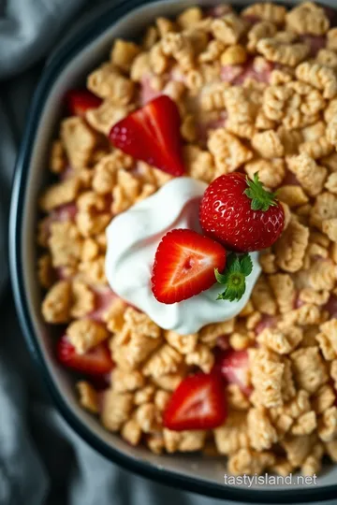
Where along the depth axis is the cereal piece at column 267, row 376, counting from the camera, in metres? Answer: 0.392m.
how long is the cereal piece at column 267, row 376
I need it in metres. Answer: 0.023m end to end.
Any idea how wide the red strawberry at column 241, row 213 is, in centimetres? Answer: I'd put it at 3.2cm.
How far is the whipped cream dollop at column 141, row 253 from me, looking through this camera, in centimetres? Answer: About 39.9cm from the camera.
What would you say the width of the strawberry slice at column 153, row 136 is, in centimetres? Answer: Maybe 2.7cm.
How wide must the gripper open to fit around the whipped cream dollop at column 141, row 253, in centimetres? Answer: About 5.9cm, judging by the image.
